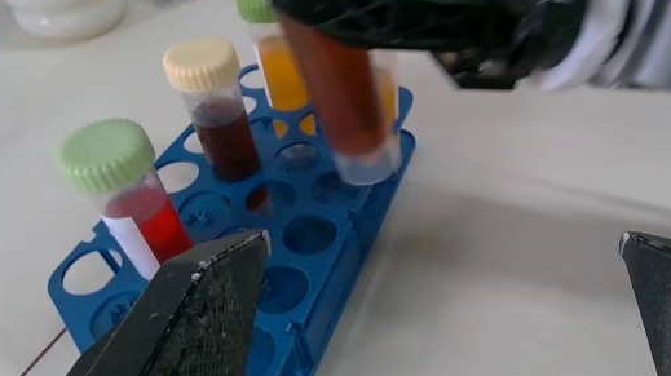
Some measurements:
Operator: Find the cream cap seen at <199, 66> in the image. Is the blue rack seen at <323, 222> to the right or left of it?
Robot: right
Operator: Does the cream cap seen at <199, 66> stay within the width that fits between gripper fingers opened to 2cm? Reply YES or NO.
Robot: NO
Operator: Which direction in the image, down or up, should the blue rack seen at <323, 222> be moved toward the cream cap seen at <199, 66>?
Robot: up
